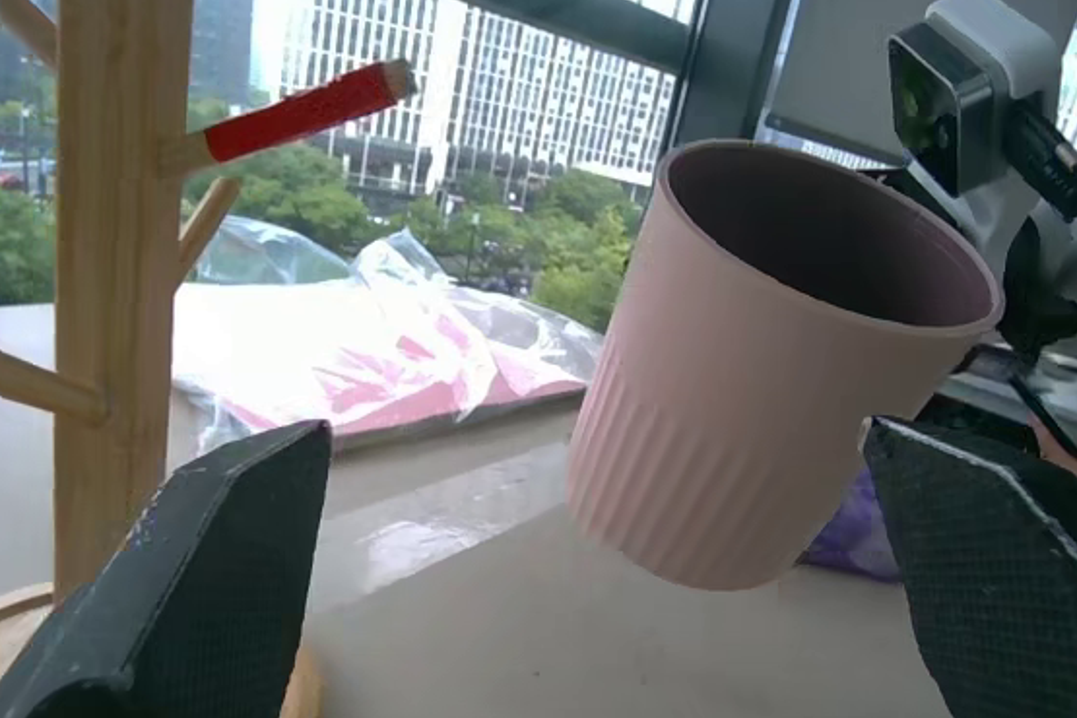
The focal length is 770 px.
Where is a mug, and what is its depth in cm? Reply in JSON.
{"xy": [682, 435], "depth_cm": 18.7}
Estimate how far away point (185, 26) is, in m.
0.177
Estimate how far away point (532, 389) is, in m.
0.553
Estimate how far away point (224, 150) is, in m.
0.183
